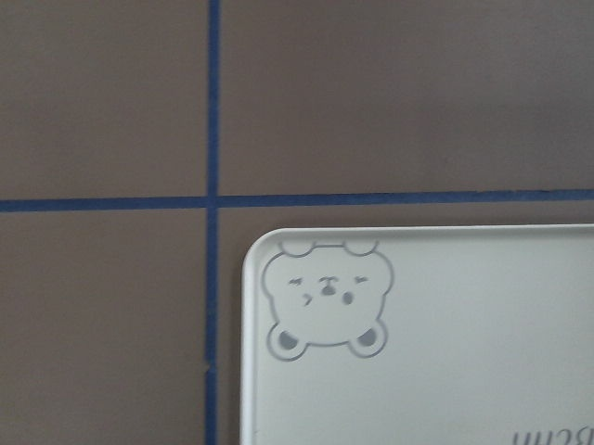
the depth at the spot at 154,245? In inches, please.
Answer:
Roughly 14.3 inches
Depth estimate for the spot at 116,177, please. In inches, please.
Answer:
Roughly 14.3 inches
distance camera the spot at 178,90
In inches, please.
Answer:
Roughly 14.5 inches
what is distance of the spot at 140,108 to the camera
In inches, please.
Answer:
Roughly 14.4 inches
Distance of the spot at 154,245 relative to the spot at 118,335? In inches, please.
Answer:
Roughly 3.1 inches
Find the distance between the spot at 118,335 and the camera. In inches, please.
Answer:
Roughly 14.1 inches
